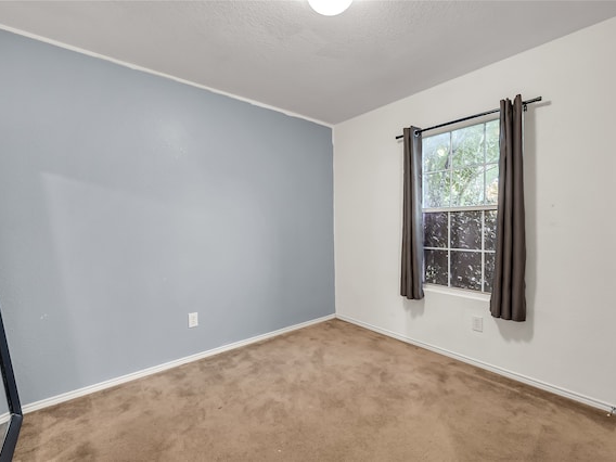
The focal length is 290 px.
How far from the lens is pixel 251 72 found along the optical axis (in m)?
2.32

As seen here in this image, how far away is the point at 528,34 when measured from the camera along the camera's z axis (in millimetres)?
1861

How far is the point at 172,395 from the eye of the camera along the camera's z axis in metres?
2.02

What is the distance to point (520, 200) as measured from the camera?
6.60 ft

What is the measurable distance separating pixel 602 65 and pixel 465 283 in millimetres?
1687

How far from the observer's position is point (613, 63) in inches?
67.9

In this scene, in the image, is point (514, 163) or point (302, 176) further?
point (302, 176)

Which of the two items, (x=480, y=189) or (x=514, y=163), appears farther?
(x=480, y=189)

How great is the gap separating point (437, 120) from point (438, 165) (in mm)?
385

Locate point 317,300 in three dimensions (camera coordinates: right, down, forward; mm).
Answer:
(111, 816, 3426)

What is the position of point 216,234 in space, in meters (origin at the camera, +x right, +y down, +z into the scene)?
(-0.82, 0.03, 2.64)

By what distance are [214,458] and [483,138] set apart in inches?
111

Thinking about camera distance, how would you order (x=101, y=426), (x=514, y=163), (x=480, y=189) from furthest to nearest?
(x=480, y=189) → (x=514, y=163) → (x=101, y=426)

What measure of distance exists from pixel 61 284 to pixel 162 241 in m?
0.67

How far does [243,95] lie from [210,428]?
2.63 m

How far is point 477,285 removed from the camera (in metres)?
2.44

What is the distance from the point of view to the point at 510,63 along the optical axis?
83.7 inches

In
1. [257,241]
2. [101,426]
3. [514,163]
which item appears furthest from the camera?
[257,241]

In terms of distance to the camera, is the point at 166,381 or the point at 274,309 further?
the point at 274,309

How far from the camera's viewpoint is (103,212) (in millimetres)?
2093

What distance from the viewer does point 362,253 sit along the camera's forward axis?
3279 mm

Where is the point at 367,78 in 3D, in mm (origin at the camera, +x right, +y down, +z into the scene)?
(491, -1262, 2423)

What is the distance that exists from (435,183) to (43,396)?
131 inches
